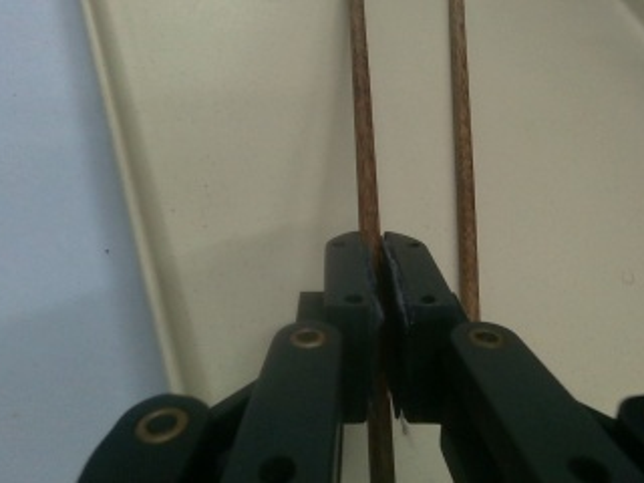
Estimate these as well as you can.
Q1. Need depth of the beige tray near (228, 151) from the camera.
A1. 0.145 m.

Q2. Need depth of the surface at (600, 335) from the camera.
A2. 0.167 m.

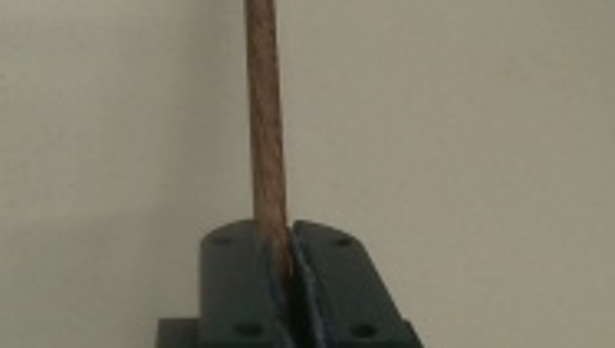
Q3. Need depth of the surface at (271, 264) from the camera.
A3. 0.098 m.

Q4. Need depth of the surface at (218, 241) from the camera.
A4. 0.100 m.

